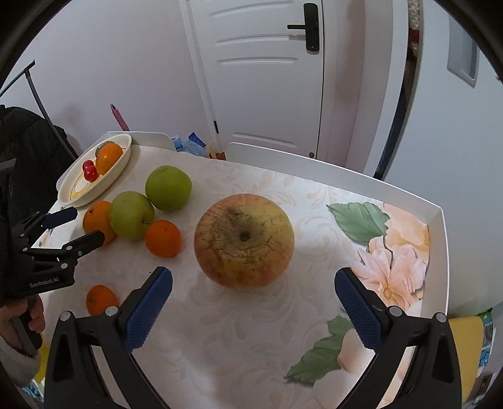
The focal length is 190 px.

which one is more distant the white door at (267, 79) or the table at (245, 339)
white door

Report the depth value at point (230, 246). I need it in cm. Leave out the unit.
11.5

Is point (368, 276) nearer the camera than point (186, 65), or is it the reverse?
point (368, 276)

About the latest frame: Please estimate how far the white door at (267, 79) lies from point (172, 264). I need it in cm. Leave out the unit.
106.1

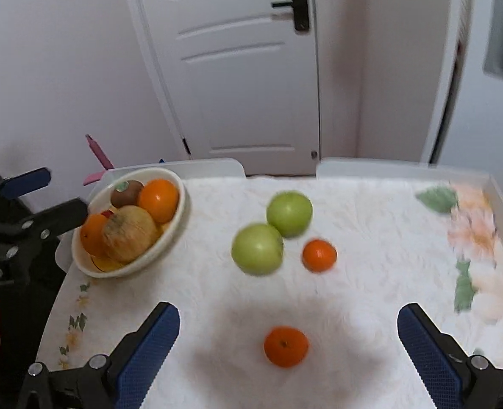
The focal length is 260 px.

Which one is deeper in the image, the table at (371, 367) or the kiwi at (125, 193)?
kiwi

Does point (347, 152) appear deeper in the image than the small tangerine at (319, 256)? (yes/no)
Yes.

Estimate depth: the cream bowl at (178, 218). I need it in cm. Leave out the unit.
31.1

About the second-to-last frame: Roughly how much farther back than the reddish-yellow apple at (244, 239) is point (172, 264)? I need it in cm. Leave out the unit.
5.3

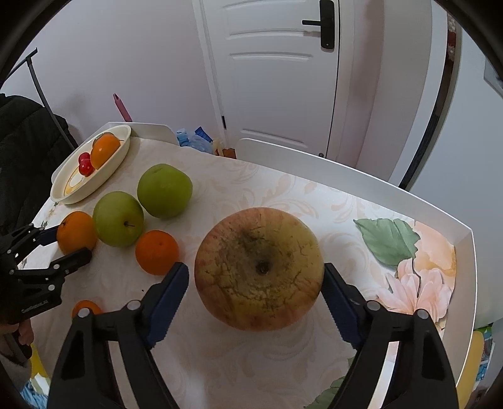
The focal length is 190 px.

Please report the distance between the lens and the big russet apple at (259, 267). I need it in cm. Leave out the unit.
8.7

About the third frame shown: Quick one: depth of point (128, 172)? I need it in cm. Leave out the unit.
23.5

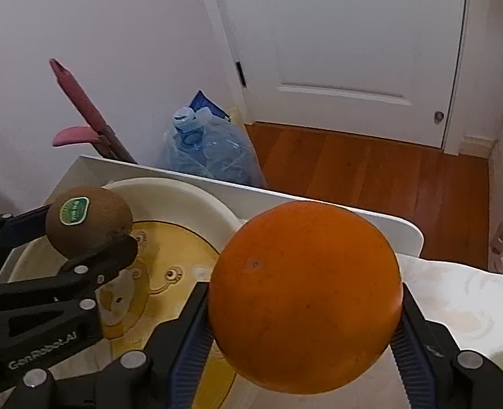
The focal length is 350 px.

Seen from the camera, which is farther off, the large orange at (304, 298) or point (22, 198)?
point (22, 198)

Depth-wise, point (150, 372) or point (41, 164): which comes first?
point (150, 372)

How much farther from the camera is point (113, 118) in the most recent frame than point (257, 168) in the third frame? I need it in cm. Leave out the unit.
63.7

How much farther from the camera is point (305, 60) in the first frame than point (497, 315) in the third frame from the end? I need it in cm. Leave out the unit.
51.9

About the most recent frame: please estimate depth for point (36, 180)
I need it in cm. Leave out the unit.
66.2

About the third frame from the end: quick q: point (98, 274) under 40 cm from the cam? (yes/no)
Yes.

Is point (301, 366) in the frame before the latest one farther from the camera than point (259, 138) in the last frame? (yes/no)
No.

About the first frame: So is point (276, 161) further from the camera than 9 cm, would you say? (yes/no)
Yes.

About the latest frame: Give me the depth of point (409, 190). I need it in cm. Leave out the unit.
106.2

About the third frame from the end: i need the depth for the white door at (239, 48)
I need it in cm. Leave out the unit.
99.0

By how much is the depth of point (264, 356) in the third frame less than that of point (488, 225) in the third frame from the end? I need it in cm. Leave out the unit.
13.9

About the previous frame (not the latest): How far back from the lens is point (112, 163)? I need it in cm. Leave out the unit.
21.9

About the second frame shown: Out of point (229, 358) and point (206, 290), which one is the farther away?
point (206, 290)

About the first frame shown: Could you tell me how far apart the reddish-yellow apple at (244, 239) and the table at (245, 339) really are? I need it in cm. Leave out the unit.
8.1

